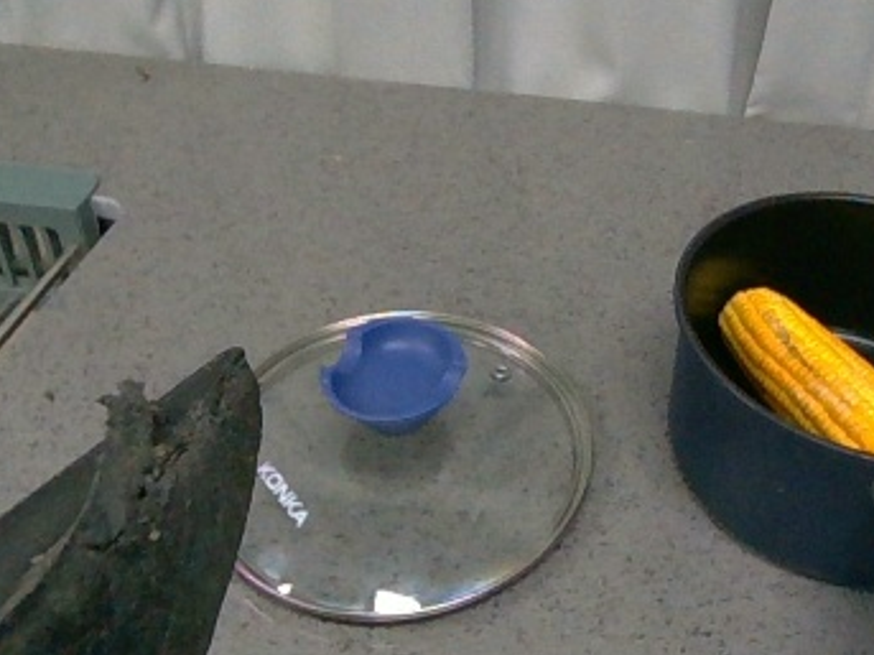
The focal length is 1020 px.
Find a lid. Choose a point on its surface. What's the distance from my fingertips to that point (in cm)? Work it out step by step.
Where the fingertips would meet: at (686, 386), depth ~ 10.2 cm
Lid: at (375, 523), depth ~ 41.6 cm
Forward = object depth - fingertip depth = 41.6 - 10.2 = 31.4 cm
Right of the fingertips ~ -9.5 cm
Down from the fingertips ~ 11.4 cm
Straight-line distance = sqrt(forward**2 + right**2 + down**2) = sqrt(31.4**2 + (-9.5)**2 + 11.4**2) = 34.7 cm
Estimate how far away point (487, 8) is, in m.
0.719
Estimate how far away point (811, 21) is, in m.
0.673
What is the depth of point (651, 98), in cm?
72.7
